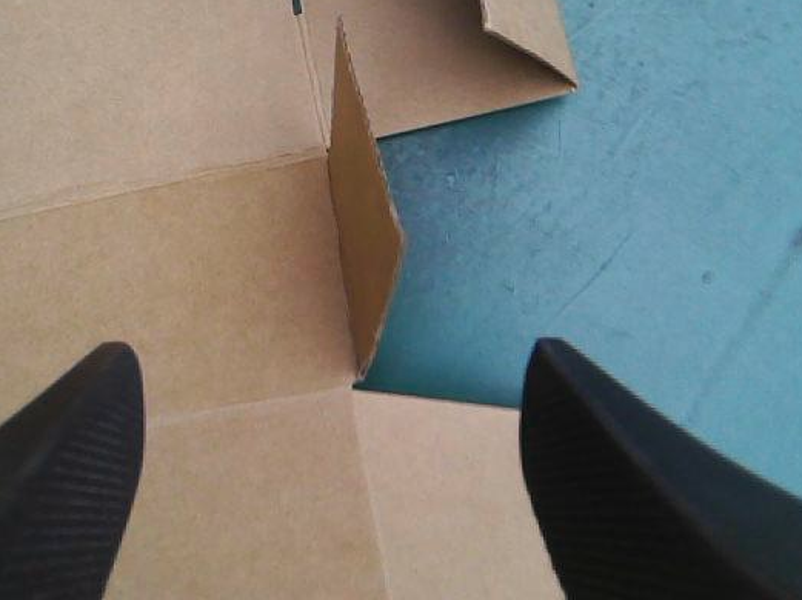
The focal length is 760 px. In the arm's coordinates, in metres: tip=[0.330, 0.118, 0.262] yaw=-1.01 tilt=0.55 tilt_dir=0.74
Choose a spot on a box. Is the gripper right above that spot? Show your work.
Box: at (59, 62)
Spot straight below the gripper: (362, 358)
Error right in the image ≈ -0.140 m
Error up in the image ≈ 0.127 m
Image right, in the arm's axes = (cos(yaw), sin(yaw)) = (cos(-1.01), sin(-1.01)) = (0.532, -0.847)
Image up, in the arm's axes = (-sin(yaw), cos(yaw)) = (0.847, 0.532)
Move = error right × image right + error up × image up = -0.140 × (0.532, -0.847) + 0.127 × (0.847, 0.532) = (0.033, 0.186) m
Goal = tip + move = (0.330, 0.118) + (0.033, 0.186) = (0.363, 0.304) m
Length of the move = √(0.033² + 0.186²) = 0.189 m
Lined up (within 0.02 m)? 0.189 ≥ 0.02, so no
